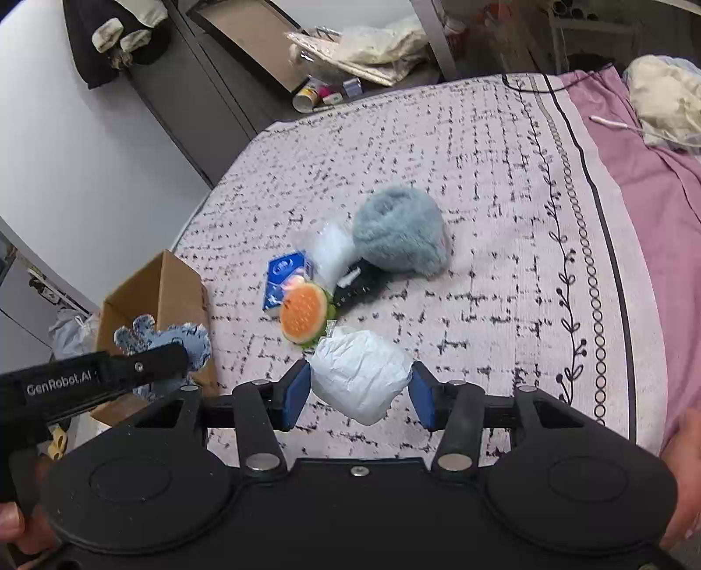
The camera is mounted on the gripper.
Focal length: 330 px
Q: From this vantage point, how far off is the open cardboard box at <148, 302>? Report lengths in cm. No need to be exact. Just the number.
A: 42
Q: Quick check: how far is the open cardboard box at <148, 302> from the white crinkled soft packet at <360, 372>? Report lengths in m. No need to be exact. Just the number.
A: 0.44
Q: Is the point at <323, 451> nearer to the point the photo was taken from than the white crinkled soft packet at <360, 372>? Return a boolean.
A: False
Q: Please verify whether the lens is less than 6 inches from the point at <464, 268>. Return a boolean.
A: False
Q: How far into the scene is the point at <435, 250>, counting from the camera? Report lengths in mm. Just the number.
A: 265
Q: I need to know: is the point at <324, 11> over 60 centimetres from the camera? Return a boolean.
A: True
